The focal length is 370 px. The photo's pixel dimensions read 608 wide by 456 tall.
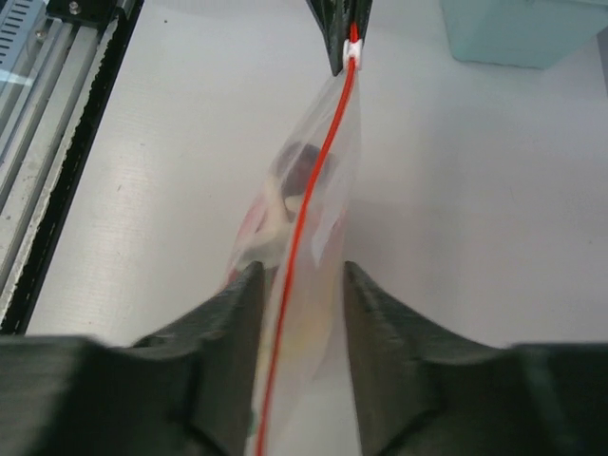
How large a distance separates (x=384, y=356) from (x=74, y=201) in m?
0.420

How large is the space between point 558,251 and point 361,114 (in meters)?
0.309

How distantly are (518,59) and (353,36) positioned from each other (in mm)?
455

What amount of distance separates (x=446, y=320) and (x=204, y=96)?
39.4cm

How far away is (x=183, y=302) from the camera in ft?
1.249

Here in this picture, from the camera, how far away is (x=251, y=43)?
49.5cm

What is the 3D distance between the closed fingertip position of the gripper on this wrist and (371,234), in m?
0.298

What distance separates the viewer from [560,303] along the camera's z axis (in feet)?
1.473

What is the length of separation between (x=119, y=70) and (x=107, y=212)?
0.190 m

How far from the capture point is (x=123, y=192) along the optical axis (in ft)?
1.334

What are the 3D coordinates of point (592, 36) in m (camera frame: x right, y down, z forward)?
(0.379, -0.254, 0.489)

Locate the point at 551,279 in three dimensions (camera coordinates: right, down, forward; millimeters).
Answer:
(304, 65, 457)

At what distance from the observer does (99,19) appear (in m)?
0.459

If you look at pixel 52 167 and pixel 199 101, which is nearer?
pixel 52 167

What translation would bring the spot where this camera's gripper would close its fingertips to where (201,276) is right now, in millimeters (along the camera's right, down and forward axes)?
(-109, 35, 242)

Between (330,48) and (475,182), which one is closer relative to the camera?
(330,48)

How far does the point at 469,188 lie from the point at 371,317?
1.440 ft

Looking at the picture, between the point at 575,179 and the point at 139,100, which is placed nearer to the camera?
the point at 139,100

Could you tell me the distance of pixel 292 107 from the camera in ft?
1.553

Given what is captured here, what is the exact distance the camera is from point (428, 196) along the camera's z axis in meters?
0.466

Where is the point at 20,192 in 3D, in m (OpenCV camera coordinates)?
(-0.303, -0.037, 0.388)

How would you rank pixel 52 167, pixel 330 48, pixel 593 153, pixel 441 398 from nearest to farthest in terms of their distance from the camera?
pixel 441 398, pixel 330 48, pixel 52 167, pixel 593 153

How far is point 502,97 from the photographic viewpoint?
0.537 meters

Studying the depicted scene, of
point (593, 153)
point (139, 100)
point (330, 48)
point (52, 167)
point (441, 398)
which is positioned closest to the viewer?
point (441, 398)

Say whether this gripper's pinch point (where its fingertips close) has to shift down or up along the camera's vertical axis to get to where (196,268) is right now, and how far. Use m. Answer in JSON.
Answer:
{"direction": "down", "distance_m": 0.026}

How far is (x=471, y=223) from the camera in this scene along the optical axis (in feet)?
1.520

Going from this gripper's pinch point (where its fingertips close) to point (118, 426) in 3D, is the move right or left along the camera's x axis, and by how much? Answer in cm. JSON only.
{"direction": "left", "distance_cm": 1.9}
